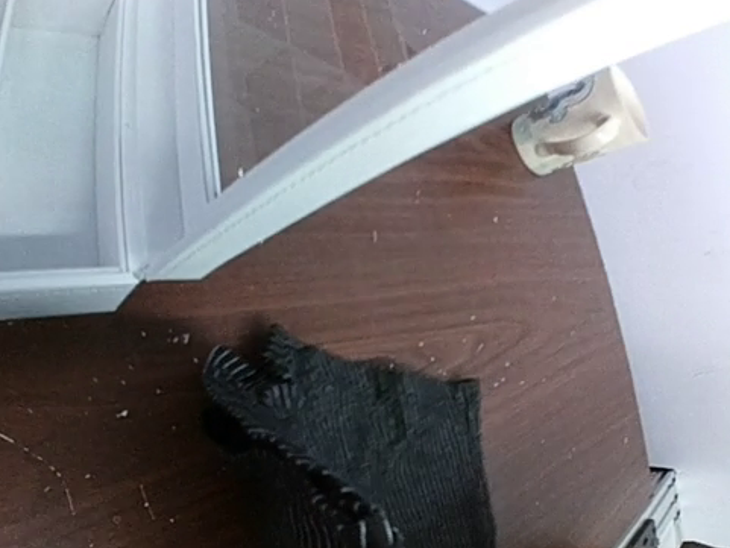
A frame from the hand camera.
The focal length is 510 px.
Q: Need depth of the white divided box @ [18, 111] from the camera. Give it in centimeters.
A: That's 22 cm.
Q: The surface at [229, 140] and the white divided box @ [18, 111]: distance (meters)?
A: Looks like 0.13 m.
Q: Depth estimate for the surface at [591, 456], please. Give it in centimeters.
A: 49 cm.
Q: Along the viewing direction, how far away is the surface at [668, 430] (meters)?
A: It's roughly 0.66 m from the lens.
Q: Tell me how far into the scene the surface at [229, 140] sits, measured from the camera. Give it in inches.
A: Roughly 12 in.
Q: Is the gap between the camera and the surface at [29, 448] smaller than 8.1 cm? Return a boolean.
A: False
